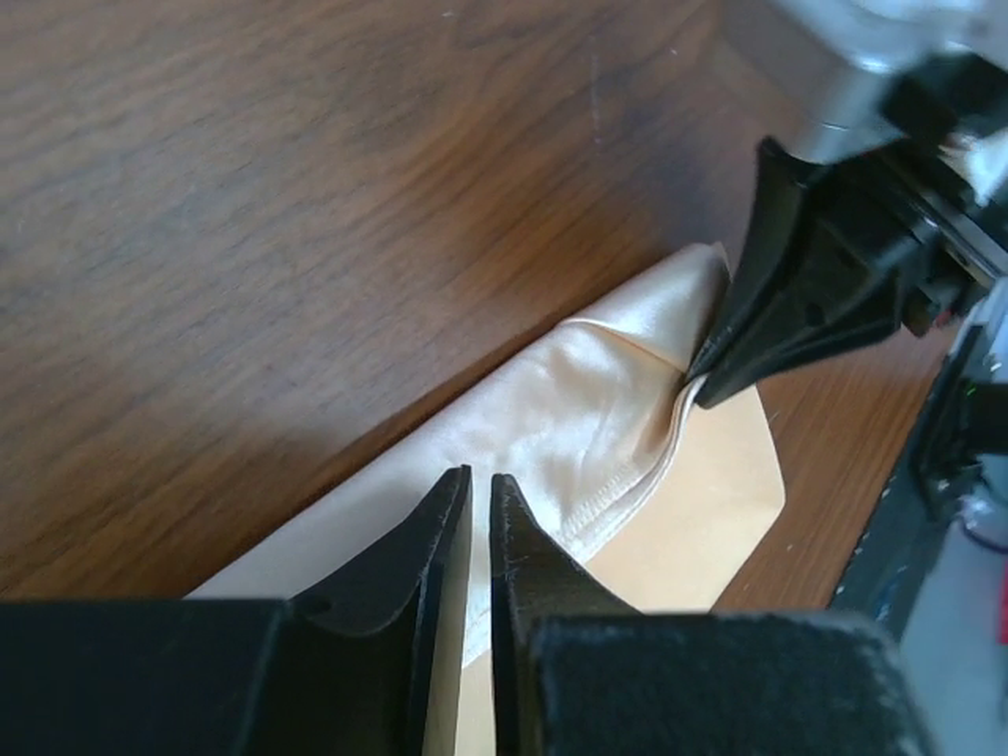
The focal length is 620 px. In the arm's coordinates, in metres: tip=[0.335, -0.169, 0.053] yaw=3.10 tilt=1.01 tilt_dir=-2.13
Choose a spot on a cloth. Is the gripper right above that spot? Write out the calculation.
Cloth: at (583, 416)
Spot straight below the gripper: (401, 465)
Error right in the image ~ 0.072 m
Error up in the image ~ 0.011 m
Image right, in the arm's axes = (cos(yaw), sin(yaw)) = (cos(3.10), sin(3.10)) = (-0.999, 0.042)
Image up, in the arm's axes = (-sin(yaw), cos(yaw)) = (-0.042, -0.999)
Move = error right * image right + error up * image up = 0.072 * (-0.999, 0.042) + 0.011 * (-0.042, -0.999) = (-0.072, -0.008) m
Target = tip + move = (0.335, -0.169) + (-0.072, -0.008) = (0.263, -0.177) m
Distance to move = sqrt((-0.072)**2 + (-0.008)**2) = 0.072 m
Lined up (within 0.02 m)? 0.072 >= 0.02, so no
